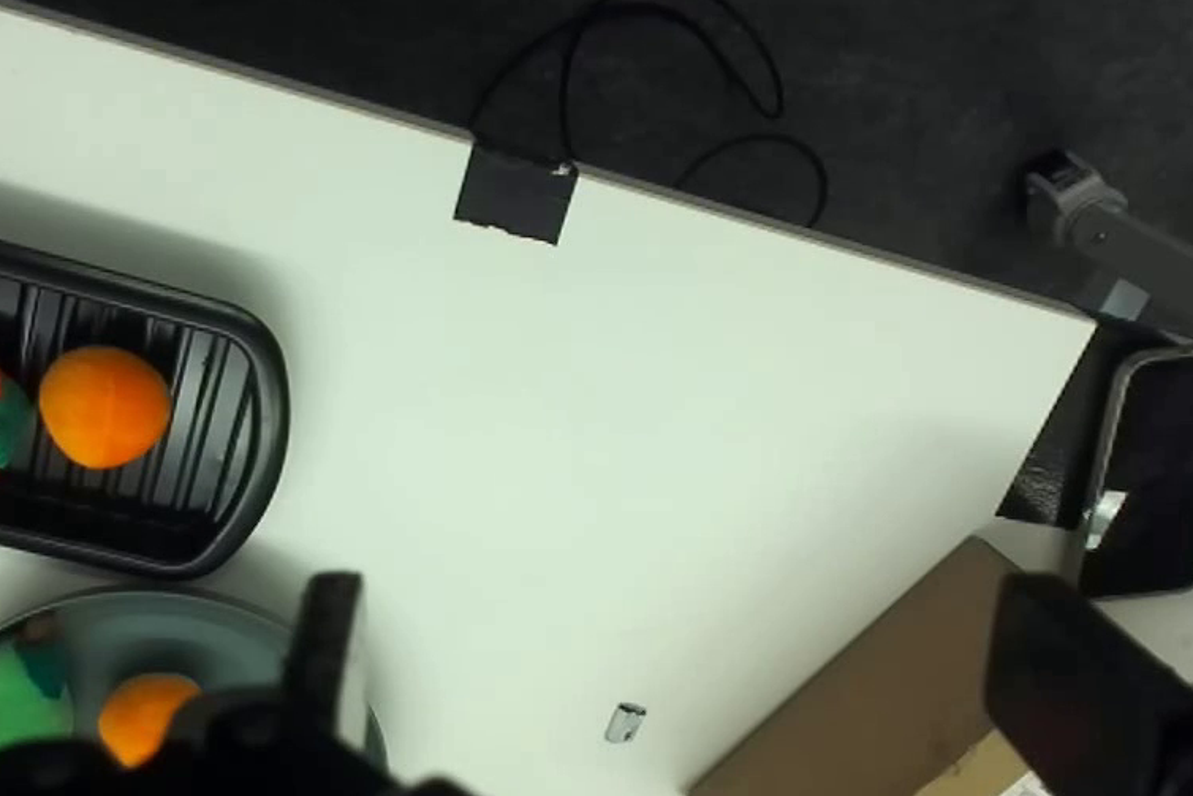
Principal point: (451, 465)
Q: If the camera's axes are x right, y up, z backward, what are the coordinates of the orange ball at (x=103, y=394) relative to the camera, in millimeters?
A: [-156, 31, -522]
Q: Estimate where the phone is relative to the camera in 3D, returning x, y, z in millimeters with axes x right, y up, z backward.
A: [372, 36, -588]
